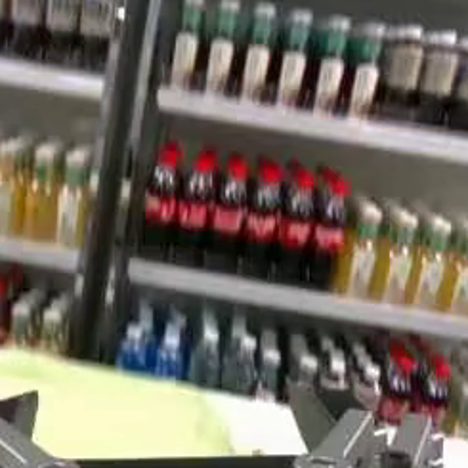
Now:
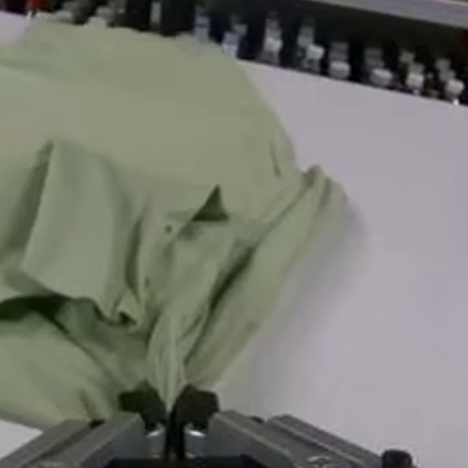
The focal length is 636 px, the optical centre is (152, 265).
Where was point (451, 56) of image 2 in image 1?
[365, 341]
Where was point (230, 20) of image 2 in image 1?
[170, 310]
